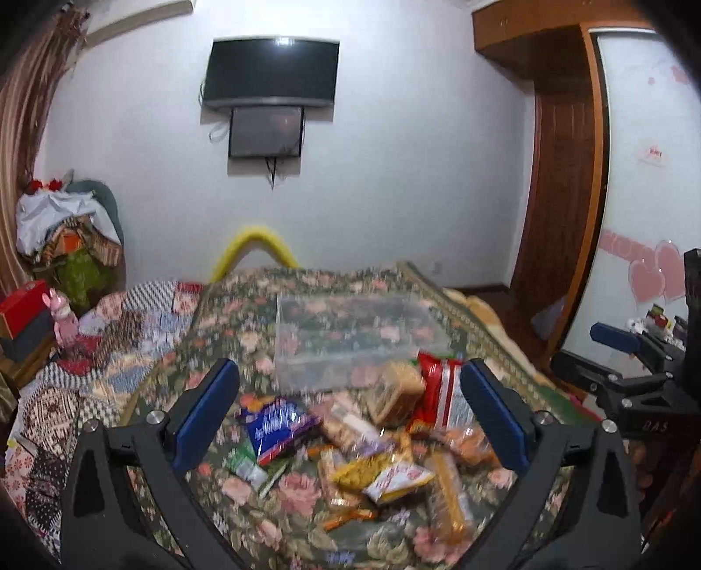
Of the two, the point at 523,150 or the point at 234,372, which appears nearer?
the point at 234,372

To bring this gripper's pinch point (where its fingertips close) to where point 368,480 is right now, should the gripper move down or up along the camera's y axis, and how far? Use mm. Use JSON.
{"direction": "down", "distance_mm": 144}

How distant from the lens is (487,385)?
8.9cm

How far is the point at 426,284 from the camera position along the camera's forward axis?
2.488ft

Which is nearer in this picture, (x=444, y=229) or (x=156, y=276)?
(x=156, y=276)

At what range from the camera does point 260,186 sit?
1.38 metres

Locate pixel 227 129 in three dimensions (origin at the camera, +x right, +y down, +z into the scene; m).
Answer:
(-0.681, -0.844, 1.190)

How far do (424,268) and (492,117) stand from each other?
1.36 m

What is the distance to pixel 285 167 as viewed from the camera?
138.1cm

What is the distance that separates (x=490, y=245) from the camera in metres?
2.06

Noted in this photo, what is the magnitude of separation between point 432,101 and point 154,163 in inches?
69.54

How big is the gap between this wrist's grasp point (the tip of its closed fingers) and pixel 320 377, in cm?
24.5

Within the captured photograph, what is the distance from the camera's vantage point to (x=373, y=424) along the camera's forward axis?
0.31 m

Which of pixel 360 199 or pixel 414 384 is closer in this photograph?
pixel 414 384

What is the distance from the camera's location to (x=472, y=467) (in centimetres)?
23.8

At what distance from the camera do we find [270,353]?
431 millimetres

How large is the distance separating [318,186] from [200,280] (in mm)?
913

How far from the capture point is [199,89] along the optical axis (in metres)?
1.03

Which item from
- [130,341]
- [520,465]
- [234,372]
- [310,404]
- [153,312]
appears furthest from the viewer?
[153,312]

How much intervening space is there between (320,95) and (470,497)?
1632mm

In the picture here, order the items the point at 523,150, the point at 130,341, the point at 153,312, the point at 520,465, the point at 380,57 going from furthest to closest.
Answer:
the point at 523,150, the point at 380,57, the point at 153,312, the point at 130,341, the point at 520,465

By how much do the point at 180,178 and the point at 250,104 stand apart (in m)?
0.56

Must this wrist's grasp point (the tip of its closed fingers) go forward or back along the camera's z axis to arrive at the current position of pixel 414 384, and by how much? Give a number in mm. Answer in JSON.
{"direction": "forward", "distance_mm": 161}

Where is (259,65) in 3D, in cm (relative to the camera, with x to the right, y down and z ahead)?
(-49.3, -116.9, 102.6)

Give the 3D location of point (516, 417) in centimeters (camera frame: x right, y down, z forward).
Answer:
(5.5, 4.5, 6.9)

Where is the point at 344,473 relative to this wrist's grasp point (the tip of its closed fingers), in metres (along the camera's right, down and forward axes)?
(-0.006, 0.146, 0.079)

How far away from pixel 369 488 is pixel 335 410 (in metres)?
0.13
